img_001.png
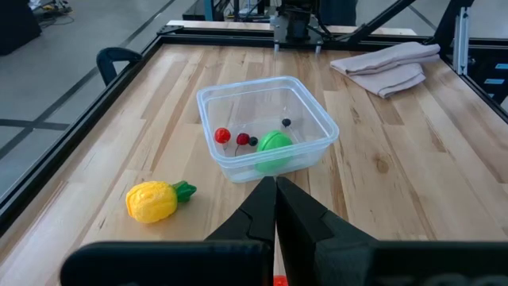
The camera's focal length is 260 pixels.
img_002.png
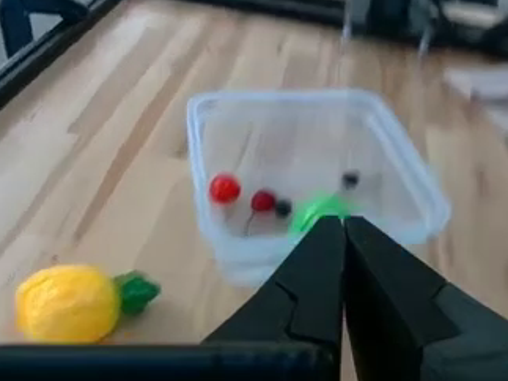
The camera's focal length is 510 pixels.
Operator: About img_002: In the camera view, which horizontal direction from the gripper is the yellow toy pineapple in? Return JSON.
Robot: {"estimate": "left"}
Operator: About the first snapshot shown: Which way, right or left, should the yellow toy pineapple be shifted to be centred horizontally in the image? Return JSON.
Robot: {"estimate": "right"}
